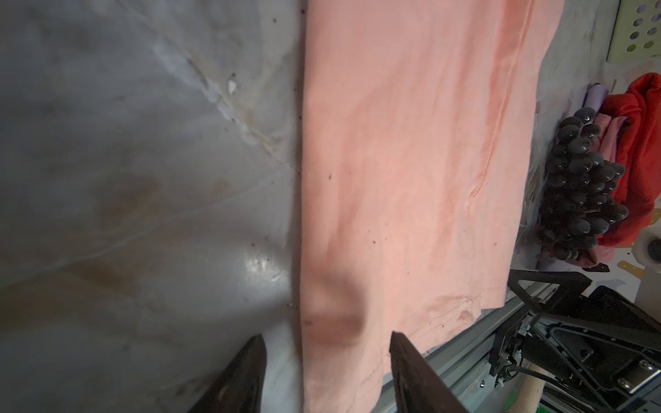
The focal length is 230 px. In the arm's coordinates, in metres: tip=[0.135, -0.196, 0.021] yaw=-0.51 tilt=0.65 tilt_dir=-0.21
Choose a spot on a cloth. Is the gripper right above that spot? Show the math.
Cloth: at (421, 82)
Where the gripper would land: (312, 337)
Gap right in the image ≈ 0.065 m
Gap up in the image ≈ 0.101 m
Image right, in the arm's axes = (cos(yaw), sin(yaw)) = (cos(-0.51), sin(-0.51)) = (0.873, -0.488)
Image up, in the arm's axes = (-sin(yaw), cos(yaw)) = (0.488, 0.873)
Move = gap right * image right + gap up * image up = 0.065 * (0.873, -0.488) + 0.101 * (0.488, 0.873) = (0.106, 0.056) m
Target = tip + move = (0.135, -0.196) + (0.106, 0.056) = (0.241, -0.140) m
Distance to move = sqrt(0.106^2 + 0.056^2) = 0.120 m
Lined up (within 0.02 m)? 0.120 >= 0.02, so no
